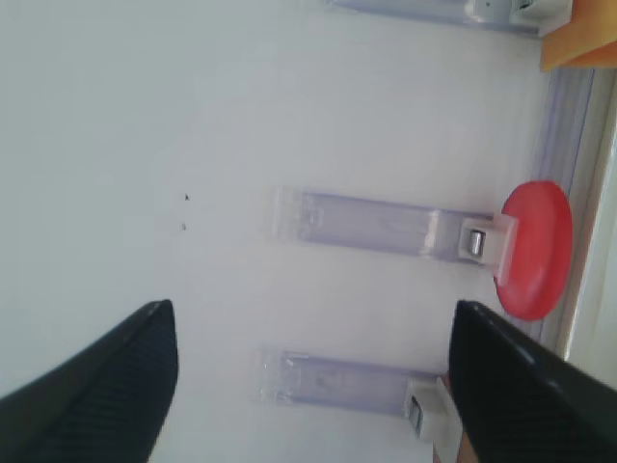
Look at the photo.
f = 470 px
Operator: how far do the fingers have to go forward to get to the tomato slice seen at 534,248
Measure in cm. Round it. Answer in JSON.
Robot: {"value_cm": 13}
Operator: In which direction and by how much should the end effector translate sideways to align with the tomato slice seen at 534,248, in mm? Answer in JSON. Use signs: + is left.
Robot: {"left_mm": -122}
